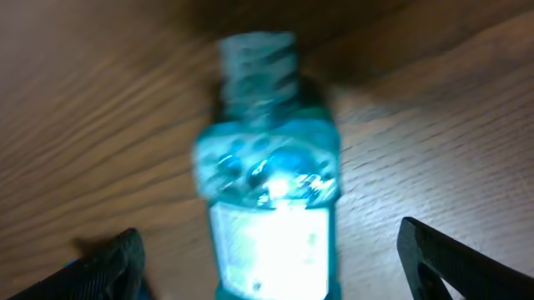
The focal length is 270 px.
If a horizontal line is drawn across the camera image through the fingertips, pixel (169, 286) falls below it.
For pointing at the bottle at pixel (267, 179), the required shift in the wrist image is up.
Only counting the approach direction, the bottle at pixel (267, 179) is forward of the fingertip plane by 23 millimetres.
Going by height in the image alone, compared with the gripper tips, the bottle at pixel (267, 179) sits higher.
